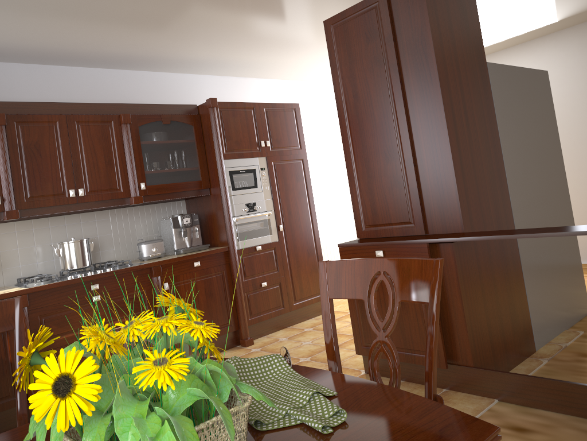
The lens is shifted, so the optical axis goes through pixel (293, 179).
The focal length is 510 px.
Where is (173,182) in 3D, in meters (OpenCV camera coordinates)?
(-0.96, 0.02, 4.06)

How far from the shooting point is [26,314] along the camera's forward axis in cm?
311

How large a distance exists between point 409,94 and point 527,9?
7.75 feet

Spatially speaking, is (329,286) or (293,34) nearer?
(329,286)

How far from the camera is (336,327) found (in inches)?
167

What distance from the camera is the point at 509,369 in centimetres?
277

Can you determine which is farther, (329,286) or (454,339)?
(454,339)

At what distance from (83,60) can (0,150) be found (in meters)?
1.08

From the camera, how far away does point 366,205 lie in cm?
310

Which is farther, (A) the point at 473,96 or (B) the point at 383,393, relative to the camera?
(A) the point at 473,96

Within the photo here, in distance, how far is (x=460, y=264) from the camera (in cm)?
259

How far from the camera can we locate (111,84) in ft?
14.1

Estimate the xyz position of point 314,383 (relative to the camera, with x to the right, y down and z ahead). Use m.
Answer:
(0.04, 0.37, 0.92)

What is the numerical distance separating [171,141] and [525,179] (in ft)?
8.63

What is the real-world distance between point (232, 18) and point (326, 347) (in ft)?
9.56

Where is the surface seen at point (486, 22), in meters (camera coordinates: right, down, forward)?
(1.77, -1.44, 4.63)

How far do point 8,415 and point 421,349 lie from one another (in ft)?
8.05

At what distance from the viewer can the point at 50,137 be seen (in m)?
3.48

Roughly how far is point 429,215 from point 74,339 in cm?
239

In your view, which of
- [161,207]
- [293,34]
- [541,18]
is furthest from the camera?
[541,18]

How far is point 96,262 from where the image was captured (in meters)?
4.02

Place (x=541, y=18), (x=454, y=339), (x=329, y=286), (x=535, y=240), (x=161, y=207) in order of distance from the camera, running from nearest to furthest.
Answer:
(x=329, y=286), (x=454, y=339), (x=535, y=240), (x=161, y=207), (x=541, y=18)

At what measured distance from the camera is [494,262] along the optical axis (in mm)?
2812
